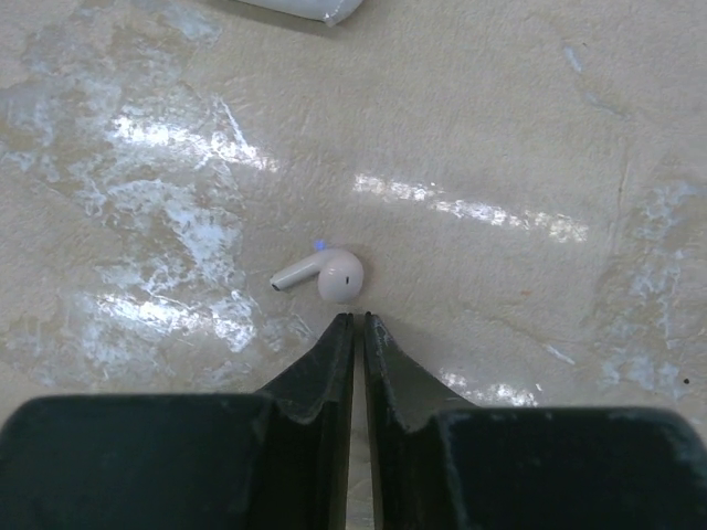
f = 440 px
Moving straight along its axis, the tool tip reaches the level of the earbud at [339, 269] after 0.012 m.
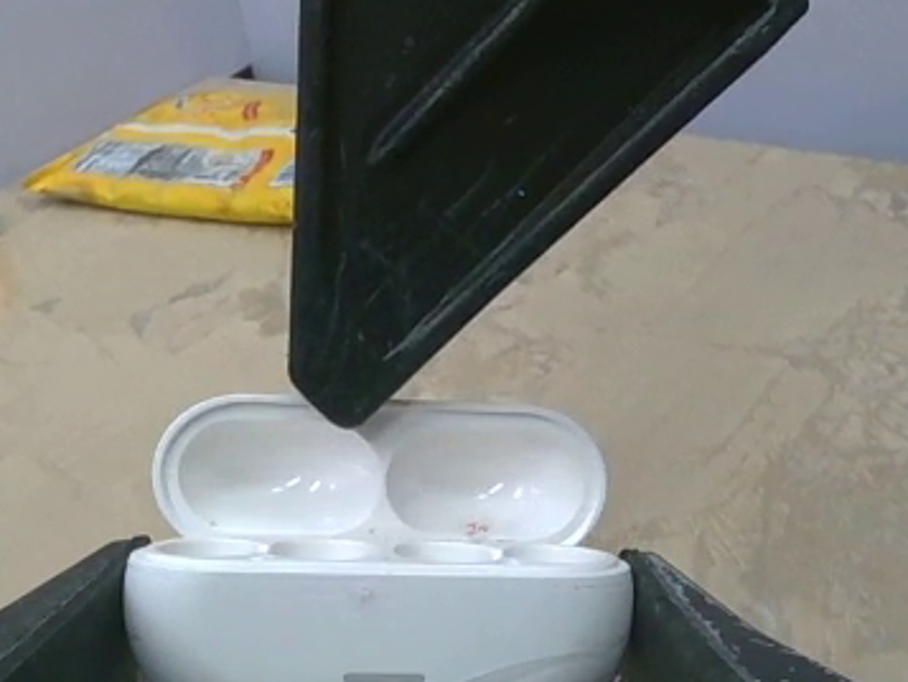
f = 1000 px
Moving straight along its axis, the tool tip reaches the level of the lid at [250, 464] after 0.012 m.
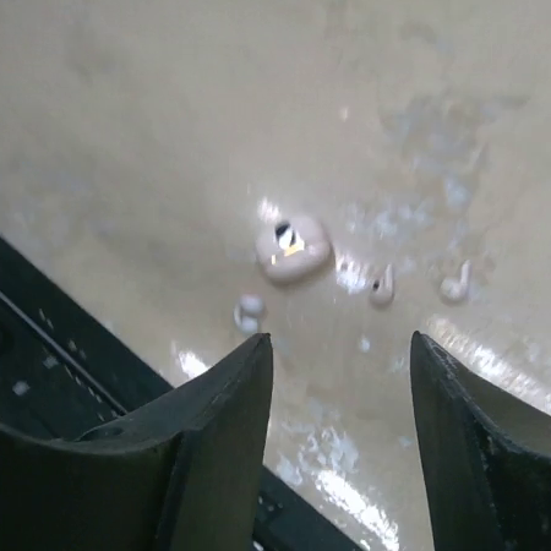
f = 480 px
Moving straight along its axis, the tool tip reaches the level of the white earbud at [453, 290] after 0.129 m.
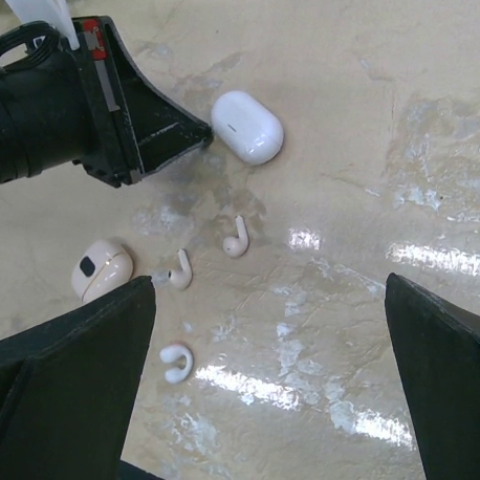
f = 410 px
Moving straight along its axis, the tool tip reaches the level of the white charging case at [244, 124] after 0.173 m.
